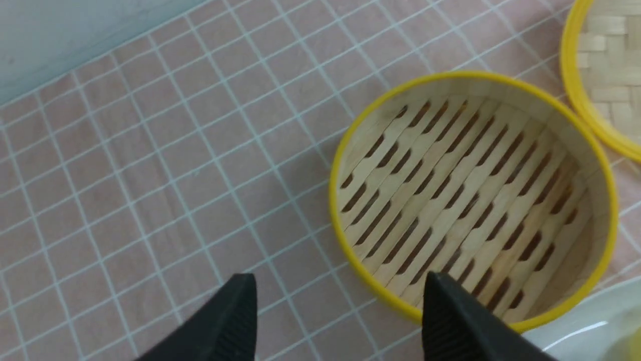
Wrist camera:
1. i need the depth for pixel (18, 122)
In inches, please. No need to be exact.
about 20 inches
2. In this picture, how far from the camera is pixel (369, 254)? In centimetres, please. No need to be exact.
about 38 centimetres
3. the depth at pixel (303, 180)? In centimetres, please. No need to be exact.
about 45 centimetres
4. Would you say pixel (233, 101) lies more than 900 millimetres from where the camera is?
no
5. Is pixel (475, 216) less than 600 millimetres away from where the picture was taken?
yes
